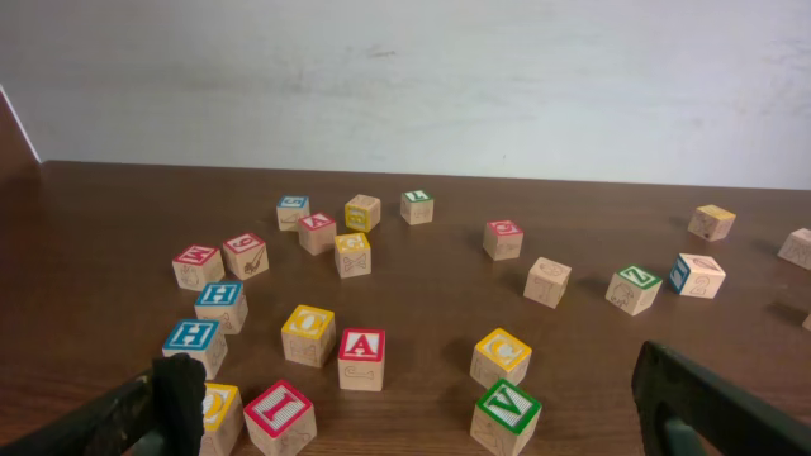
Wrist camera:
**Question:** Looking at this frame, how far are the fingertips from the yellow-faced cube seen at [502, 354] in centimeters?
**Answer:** 21.0 centimetres

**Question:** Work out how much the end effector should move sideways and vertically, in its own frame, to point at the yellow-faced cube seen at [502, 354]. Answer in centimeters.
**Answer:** right: 6.8 centimetres, down: 13.2 centimetres

